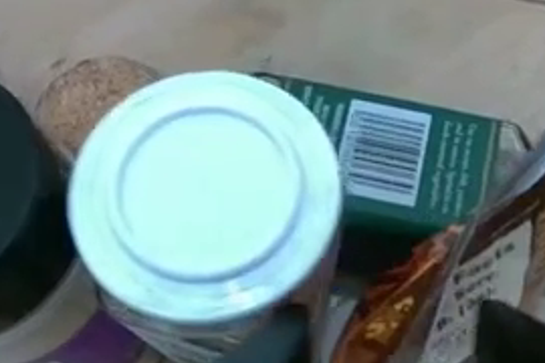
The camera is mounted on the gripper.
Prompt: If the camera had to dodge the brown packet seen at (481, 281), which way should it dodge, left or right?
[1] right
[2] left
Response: [2] left

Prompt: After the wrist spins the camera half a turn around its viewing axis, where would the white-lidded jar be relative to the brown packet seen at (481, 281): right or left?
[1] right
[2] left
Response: [1] right

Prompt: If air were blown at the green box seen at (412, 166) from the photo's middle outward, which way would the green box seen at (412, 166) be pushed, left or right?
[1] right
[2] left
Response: [1] right

